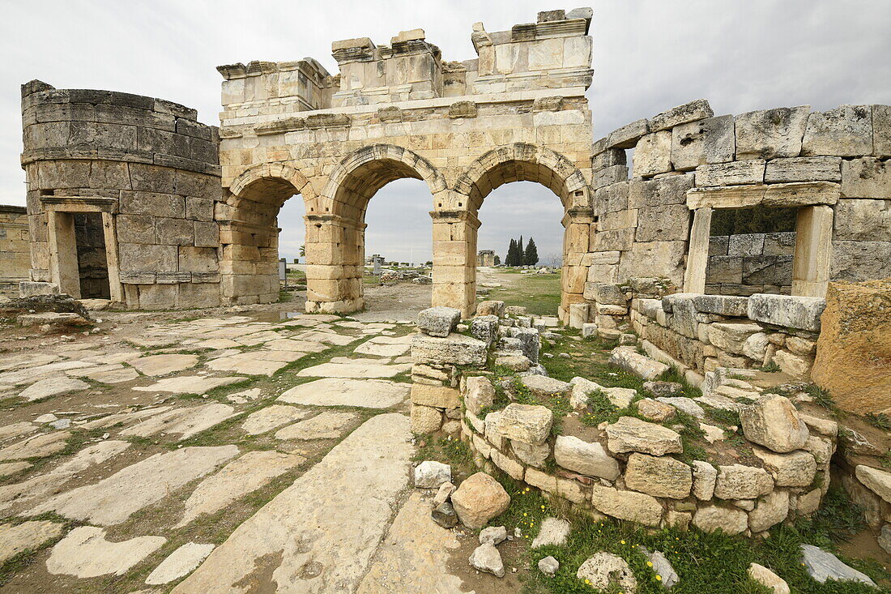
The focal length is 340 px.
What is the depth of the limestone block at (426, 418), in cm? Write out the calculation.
Edges: (410, 419), (443, 419)
Real size: about 31.8 cm
Size in the image = 443 - 410 = 33 px
Depth = focal length * real size / size in the image = 340 * 31.8 / 33 = 327.6 cm
